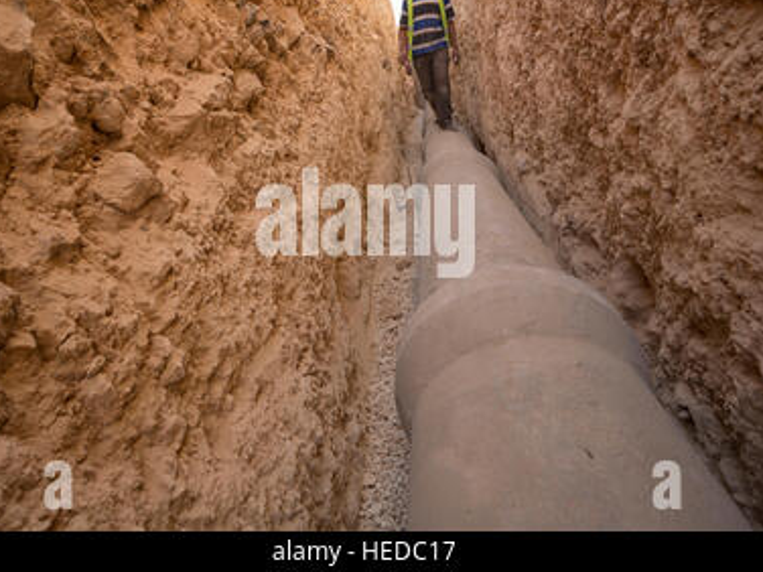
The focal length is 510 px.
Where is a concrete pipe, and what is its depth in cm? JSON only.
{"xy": [534, 394], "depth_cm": 192.1}
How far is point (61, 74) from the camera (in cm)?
205.1
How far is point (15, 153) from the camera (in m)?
1.913
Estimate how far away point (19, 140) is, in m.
1.924
